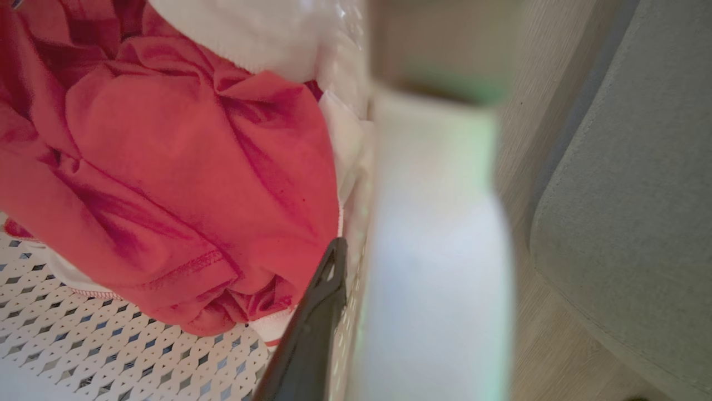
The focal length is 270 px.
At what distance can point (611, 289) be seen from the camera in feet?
0.65

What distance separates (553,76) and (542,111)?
47 millimetres

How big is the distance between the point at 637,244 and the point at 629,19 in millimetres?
241

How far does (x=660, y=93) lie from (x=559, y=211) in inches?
4.69

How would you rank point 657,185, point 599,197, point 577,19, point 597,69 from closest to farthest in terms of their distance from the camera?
point 657,185
point 599,197
point 597,69
point 577,19

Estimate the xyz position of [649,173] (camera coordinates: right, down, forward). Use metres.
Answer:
(0.218, -0.020, 0.195)

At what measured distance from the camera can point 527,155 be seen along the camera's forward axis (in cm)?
39.3

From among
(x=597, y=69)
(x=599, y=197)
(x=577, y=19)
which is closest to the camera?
(x=599, y=197)

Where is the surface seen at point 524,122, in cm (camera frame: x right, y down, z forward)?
(24.0, -11.0, 38.6)

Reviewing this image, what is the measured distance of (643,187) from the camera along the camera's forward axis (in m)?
0.20

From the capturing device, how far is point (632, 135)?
218 mm

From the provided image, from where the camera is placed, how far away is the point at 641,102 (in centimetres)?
22.0

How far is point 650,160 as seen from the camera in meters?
0.20

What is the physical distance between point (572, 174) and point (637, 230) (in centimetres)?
8.3

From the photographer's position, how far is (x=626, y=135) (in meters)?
0.22

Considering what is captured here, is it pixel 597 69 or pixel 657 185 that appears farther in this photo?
pixel 597 69

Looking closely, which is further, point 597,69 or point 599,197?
point 597,69

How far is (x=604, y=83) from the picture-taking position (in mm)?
264

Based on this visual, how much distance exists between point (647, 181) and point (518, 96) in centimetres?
22.3

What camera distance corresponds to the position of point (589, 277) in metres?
0.21

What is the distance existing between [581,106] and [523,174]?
0.12 meters

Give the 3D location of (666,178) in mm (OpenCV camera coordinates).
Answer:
(218, -16, 184)

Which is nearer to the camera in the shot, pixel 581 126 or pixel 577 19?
pixel 581 126
